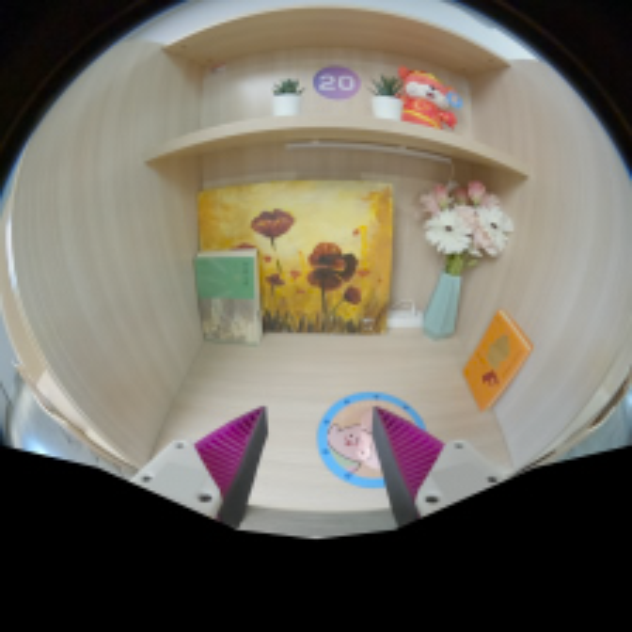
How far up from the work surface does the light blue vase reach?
approximately 20 cm
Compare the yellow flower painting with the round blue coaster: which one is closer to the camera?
the round blue coaster
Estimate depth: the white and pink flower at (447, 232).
approximately 45 cm
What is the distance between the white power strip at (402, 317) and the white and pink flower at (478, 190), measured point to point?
approximately 42 cm
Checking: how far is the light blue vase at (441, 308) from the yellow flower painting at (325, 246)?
approximately 33 cm
